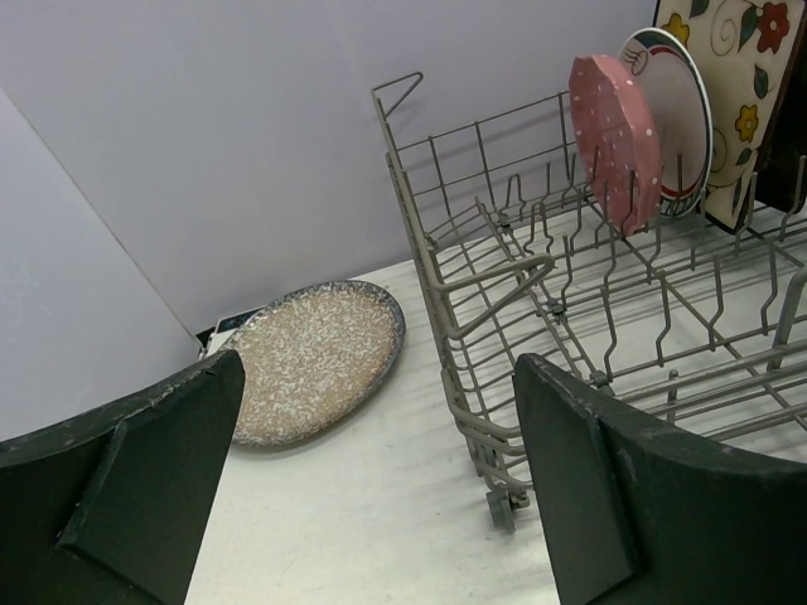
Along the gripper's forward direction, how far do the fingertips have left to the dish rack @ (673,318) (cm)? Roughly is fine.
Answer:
22 cm
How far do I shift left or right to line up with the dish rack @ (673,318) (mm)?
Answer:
281 mm right
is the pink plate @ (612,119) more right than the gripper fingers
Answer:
yes
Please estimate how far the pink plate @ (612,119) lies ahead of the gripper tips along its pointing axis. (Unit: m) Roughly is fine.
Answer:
0.37 m
